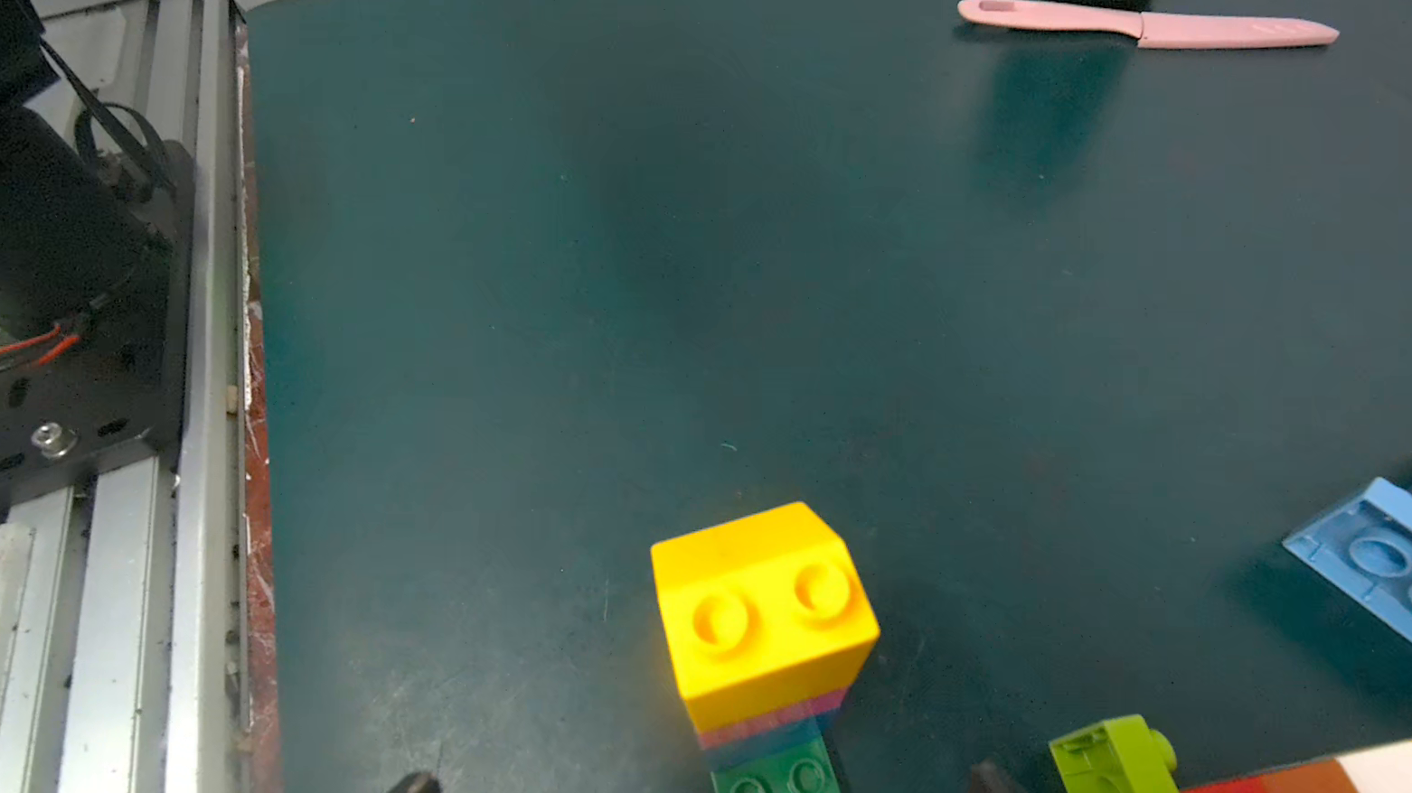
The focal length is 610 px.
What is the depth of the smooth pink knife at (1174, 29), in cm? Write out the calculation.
Actual size ~ 20.9 cm
Opposite edges: (961, 14), (1333, 41)
Size in the image = sqrt((1333 - 961)**2 + (41 - 14)**2) = 373 px
Distance = focal length * actual size / size in the image = 610 * 20.9 / 373 = 34.2 cm
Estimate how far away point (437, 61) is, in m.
0.386
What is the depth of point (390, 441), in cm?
23.8
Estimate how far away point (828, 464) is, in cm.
22.6
